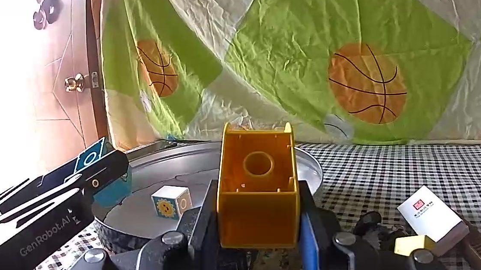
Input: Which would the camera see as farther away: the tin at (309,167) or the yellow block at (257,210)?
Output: I'd go with the tin.
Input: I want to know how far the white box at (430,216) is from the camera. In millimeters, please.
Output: 197mm, roughly.
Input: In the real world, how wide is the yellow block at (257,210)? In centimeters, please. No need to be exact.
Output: 3cm or so.
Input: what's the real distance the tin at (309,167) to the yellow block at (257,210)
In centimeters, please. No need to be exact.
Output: Roughly 21cm in a straight line.
